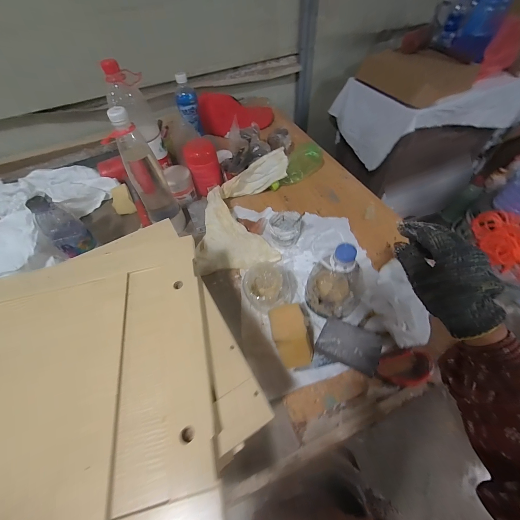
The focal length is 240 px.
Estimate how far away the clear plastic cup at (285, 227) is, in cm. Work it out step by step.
Endpoints: (285, 211), (285, 247)
Physical size ~ 8.6 cm
Size in pixels = 247 - 211 = 36 px
Distance = focal length * physical size / size in pixels = 240 * 8.6 / 36 = 57.3 cm
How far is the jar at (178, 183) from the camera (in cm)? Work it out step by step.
Endpoints: (171, 166), (188, 205)
Physical size ~ 11.6 cm
Size in pixels = sqrt((188 - 171)**2 + (205 - 166)**2) = 43 px
Distance = focal length * physical size / size in pixels = 240 * 11.6 / 43 = 64.7 cm
